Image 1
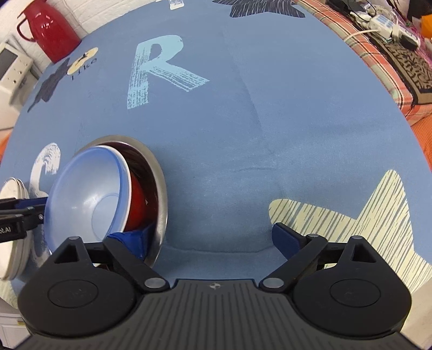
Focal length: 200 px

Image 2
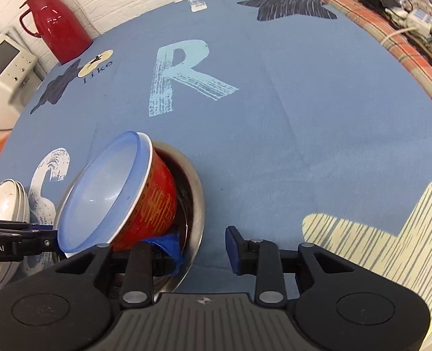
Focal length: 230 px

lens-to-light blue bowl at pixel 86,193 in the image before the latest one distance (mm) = 145
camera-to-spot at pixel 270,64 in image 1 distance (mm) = 229
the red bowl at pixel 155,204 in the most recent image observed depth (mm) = 111
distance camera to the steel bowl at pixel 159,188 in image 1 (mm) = 138
